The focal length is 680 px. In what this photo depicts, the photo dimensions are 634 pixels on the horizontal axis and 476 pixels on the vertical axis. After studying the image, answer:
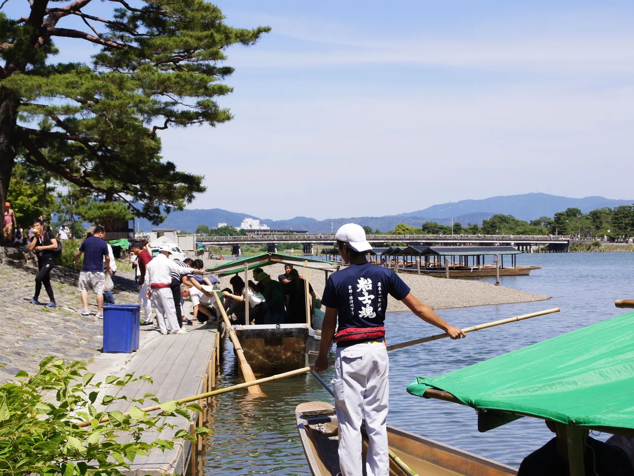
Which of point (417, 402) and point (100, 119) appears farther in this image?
point (100, 119)

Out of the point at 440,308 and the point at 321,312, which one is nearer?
the point at 321,312

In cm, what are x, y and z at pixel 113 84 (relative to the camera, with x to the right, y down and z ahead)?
(-646, -487, 2169)

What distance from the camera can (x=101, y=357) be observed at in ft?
40.0

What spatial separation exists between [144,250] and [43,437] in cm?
1374

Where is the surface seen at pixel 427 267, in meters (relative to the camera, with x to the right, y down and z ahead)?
(11.53, 3.06, 70.66)

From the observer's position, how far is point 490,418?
442cm

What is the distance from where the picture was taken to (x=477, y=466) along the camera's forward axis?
6.53 m

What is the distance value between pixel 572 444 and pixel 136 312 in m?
9.76

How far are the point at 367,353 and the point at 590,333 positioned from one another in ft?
5.85

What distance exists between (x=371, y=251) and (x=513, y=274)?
6985 centimetres

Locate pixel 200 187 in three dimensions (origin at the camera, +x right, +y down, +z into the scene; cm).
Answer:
(-460, -200, 2691)

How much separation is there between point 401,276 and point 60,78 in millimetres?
37149

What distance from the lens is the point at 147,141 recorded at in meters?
23.2

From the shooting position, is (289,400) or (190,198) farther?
(190,198)

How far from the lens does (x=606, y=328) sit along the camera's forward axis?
4.77 metres

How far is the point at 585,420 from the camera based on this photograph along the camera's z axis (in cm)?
339

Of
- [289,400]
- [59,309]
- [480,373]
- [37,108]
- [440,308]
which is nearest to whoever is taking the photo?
[480,373]

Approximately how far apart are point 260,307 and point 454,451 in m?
9.49

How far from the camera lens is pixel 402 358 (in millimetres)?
20453

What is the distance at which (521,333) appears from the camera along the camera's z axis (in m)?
26.2

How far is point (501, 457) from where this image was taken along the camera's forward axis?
413 inches

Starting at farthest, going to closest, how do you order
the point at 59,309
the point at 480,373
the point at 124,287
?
the point at 124,287
the point at 59,309
the point at 480,373
